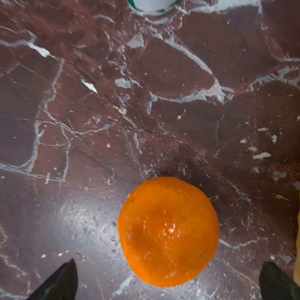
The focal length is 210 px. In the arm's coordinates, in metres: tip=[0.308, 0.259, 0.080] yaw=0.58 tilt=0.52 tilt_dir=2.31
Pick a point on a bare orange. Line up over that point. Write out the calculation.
Bare orange: at (168, 231)
Where the gripper would land: (171, 250)
Gap right in the picture ~ -0.003 m
Gap up in the picture ~ 0.010 m
Picture right, in the arm's axes = (cos(yaw), sin(yaw)) = (cos(0.58), sin(0.58)) = (0.836, 0.548)
Picture up, in the arm's axes = (-sin(yaw), cos(yaw)) = (-0.548, 0.836)
Move = gap right * picture right + gap up * picture up = -0.003 * (0.836, 0.548) + 0.010 * (-0.548, 0.836) = (-0.008, 0.007) m
Goal = tip + move = (0.308, 0.259) + (-0.008, 0.007) = (0.300, 0.266) m
Distance to move = sqrt((-0.008)**2 + 0.007**2) = 0.011 m
Lined up to begin with (within 0.02 m)? 0.011 < 0.02, so yes
